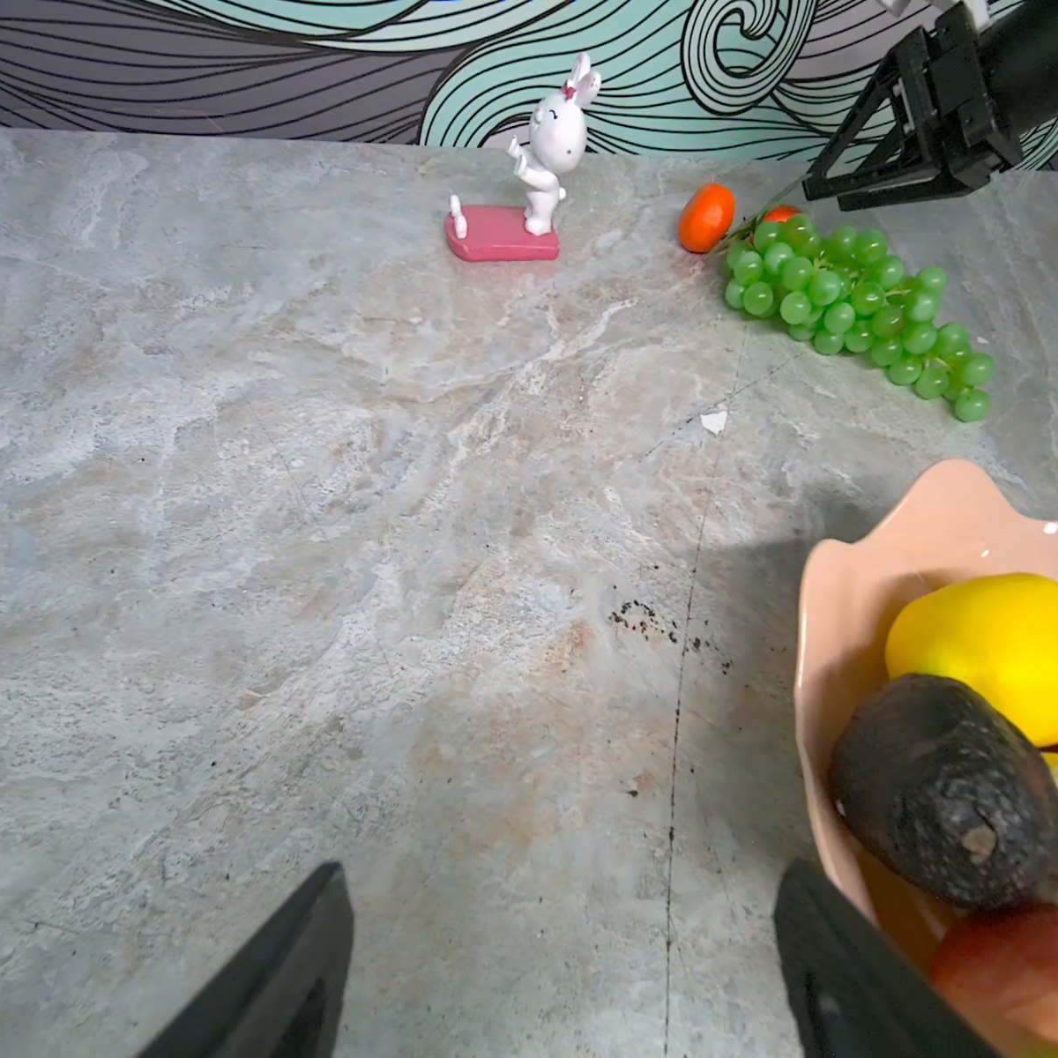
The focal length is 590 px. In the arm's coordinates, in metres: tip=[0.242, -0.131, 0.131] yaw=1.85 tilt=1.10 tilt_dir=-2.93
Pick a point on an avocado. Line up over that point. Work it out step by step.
Avocado: at (949, 799)
Going straight down, the gripper lands at: (506, 951)
Offset right in the image: about 0.098 m
Offset up in the image: about 0.023 m
Image right, in the arm's axes = (cos(yaw), sin(yaw)) = (cos(1.85), sin(1.85)) = (-0.276, 0.961)
Image up, in the arm's axes = (-sin(yaw), cos(yaw)) = (-0.961, -0.276)
Move = offset right * image right + offset up * image up = 0.098 * (-0.276, 0.961) + 0.023 * (-0.961, -0.276) = (-0.049, 0.088) m
New position = tip + move = (0.242, -0.131) + (-0.049, 0.088) = (0.193, -0.043) m
Distance to move = sqrt((-0.049)^2 + 0.088^2) = 0.101 m
Already lined up (within 0.02 m)? 0.101 >= 0.02, so no
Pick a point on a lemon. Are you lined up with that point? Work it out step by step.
Lemon: at (1002, 633)
Going straight down, the gripper lands at: (506, 951)
Offset right in the image: about 0.159 m
Offset up in the image: about 0.080 m
Image right, in the arm's axes = (cos(yaw), sin(yaw)) = (cos(1.85), sin(1.85)) = (-0.276, 0.961)
Image up, in the arm's axes = (-sin(yaw), cos(yaw)) = (-0.961, -0.276)
Move = offset right * image right + offset up * image up = 0.159 * (-0.276, 0.961) + 0.080 * (-0.961, -0.276) = (-0.121, 0.131) m
New position = tip + move = (0.242, -0.131) + (-0.121, 0.131) = (0.121, 0.000) m
Distance to move = sqrt((-0.121)^2 + 0.131^2) = 0.178 m
Lined up (within 0.02 m)? 0.178 >= 0.02, so no
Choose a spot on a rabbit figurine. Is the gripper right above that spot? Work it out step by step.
Rabbit figurine: at (555, 148)
Going straight down, the gripper lands at: (506, 951)
Offset right in the image: about 0.007 m
Offset up in the image: about 0.386 m
Image right, in the arm's axes = (cos(yaw), sin(yaw)) = (cos(1.85), sin(1.85)) = (-0.276, 0.961)
Image up, in the arm's axes = (-sin(yaw), cos(yaw)) = (-0.961, -0.276)
Move = offset right * image right + offset up * image up = 0.007 * (-0.276, 0.961) + 0.386 * (-0.961, -0.276) = (-0.373, -0.100) m
New position = tip + move = (0.242, -0.131) + (-0.373, -0.100) = (-0.131, -0.231) m
Distance to move = sqrt((-0.373)^2 + (-0.100)^2) = 0.386 m
Lined up (within 0.02 m)? 0.386 >= 0.02, so no
